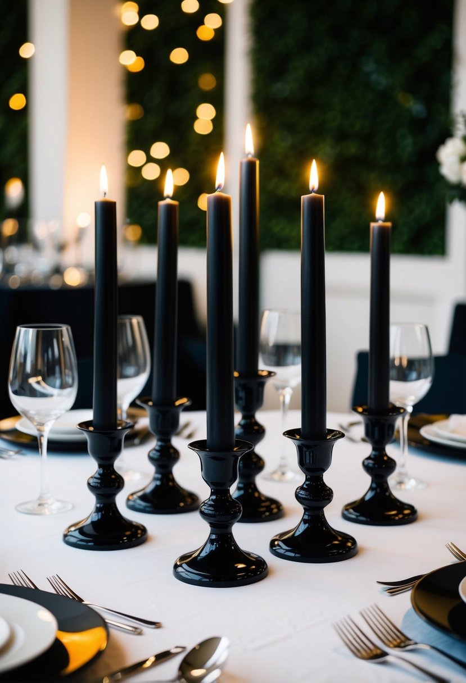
How do the black ceramic holder at (252, 459) and the black taper candle at (219, 321) compare, which is closer to the camera?
That's the black taper candle.
Camera distance of the dinner fork at (30, 583)? Measure in meters. A rough figure will do.
Maybe 1.07 meters.
How far away does the surface at (108, 377) sit from the point where this was shot? Measure in meters. A rough figure will do.
About 1.15 meters from the camera.
Please tell me the depth of the surface at (362, 585) as seen from the camera. Measure in meters. A rough figure will do.
1.08 meters from the camera.
Between the black ceramic holder at (252, 459) and the surface at (108, 377), what's the distance? Measure in meters. A rough figure will do.
0.19 meters or so.
I want to know how far the dinner fork at (30, 583) is from the surface at (288, 569). Measure in meters. A rough figure will do.
I'd say 0.23 meters.
From where this photo was taken, how far away is the wine glass at (42, 392)? Measure in meters. A rough figure will do.
The depth is 1.26 meters.
So is the surface at (335, 550) further from the camera than 0.6 meters, would you say?
yes
